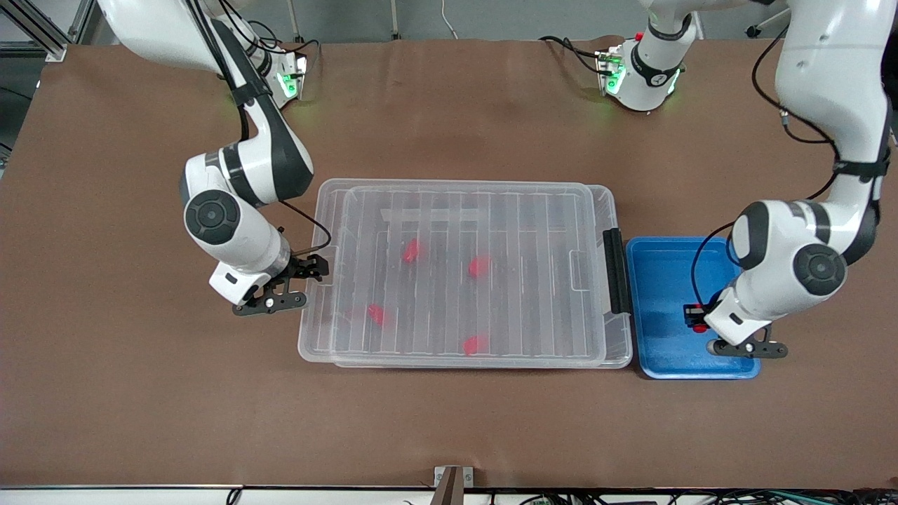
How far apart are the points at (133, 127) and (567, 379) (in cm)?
133.6
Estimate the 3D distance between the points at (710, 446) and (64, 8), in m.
3.37
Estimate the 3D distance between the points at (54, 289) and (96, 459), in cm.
42.8
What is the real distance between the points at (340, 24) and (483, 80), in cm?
157.0
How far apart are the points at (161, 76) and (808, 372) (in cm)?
184.6
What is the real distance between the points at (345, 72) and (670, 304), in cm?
108.2
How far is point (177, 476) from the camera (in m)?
0.97
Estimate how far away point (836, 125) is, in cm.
64.2
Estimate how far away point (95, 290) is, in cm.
112.3
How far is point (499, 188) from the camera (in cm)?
100.1
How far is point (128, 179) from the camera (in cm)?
123.6
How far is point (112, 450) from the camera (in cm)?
99.3
